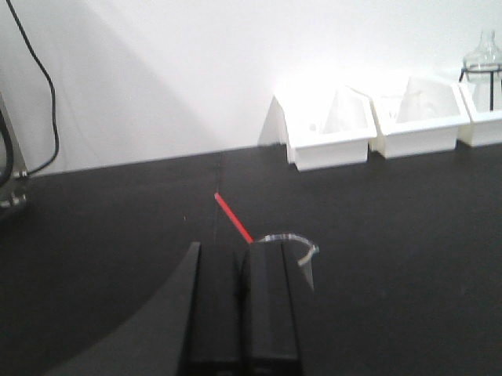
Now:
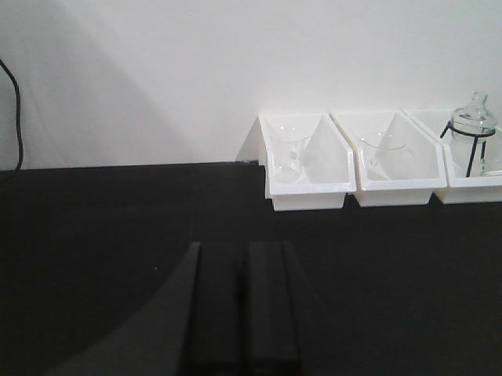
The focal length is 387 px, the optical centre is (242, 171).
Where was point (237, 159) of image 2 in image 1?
[259, 142]
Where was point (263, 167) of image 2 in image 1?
[284, 144]
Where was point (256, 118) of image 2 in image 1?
[272, 97]
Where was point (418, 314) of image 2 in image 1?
[456, 219]
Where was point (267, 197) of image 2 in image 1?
[290, 161]
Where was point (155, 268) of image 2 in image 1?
[184, 218]
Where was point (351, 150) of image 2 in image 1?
[366, 98]
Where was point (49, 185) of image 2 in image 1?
[84, 178]
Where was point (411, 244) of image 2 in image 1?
[441, 175]
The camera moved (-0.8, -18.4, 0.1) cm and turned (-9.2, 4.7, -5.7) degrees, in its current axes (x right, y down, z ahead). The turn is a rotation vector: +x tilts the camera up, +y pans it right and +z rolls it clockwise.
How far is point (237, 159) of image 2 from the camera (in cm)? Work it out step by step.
Same point in image 1: (259, 142)
Lens distortion: small
Corrected for the turn = (259, 142) rotated by (9.2, -4.7, 5.7) degrees = (233, 79)
Disparity in y = 79 - 159 = -80 px
Pixels from centre = 79 - 171 = -92 px
Depth = (focal length × move down - pixels from centre × move ahead) / disparity = (387 × (-18.4) - (-92) × 0.1) / (-80) = (-7120.8 - (-9.2)) / (-80) = -7111.6 / (-80) = 88.9 cm
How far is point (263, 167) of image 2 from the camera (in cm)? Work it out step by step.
Same point in image 1: (284, 144)
Lens distortion: small
Corrected for the turn = (284, 144) rotated by (9.2, -4.7, 5.7) degrees = (258, 84)
Disparity in y = 84 - 167 = -83 px
Pixels from centre = 84 - 171 = -87 px
Depth = (focal length × move down - pixels from centre × move ahead) / disparity = (387 × (-18.4) - (-87) × 0.1) / (-83) = (-7120.8 - (-8.7)) / (-83) = -7112.1 / (-83) = 85.7 cm
